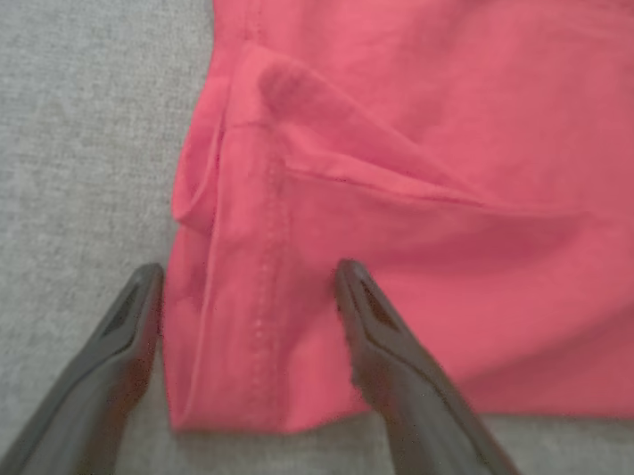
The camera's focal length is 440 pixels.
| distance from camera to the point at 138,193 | 0.101 m |
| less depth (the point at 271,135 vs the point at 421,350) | The point at 421,350 |
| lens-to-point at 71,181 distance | 0.097 m |
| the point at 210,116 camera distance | 0.112 m |
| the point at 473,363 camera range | 0.106 m |
